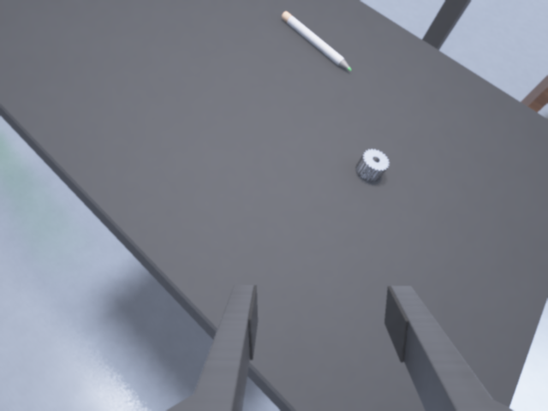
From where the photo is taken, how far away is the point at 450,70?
20.49 inches

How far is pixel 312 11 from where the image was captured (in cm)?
53.1

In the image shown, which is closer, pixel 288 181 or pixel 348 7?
pixel 288 181

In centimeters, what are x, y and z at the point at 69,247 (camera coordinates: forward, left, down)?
(111.8, 64.7, 13.4)

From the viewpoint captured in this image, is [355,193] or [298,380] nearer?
[298,380]

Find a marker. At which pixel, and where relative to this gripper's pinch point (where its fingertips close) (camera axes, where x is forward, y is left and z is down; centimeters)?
[315,40], offset (36.1, -4.1, -25.1)

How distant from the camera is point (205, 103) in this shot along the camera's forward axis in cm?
37.6

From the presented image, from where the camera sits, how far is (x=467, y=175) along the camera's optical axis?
40.1 cm

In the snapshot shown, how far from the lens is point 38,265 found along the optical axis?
106.9cm

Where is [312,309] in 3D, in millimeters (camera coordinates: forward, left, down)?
(276, -30, 81)

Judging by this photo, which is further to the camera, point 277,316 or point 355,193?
point 355,193

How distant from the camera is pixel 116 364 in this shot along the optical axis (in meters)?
0.972

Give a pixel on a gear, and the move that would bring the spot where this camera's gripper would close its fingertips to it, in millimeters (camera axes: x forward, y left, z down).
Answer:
[372,165], offset (238, -82, -70)

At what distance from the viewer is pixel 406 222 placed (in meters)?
0.344

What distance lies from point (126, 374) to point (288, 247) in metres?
0.890

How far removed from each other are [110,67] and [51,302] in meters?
0.906

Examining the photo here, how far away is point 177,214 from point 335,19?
410 millimetres

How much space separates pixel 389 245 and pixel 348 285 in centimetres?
6.2

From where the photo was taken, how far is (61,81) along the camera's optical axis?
13.79 inches
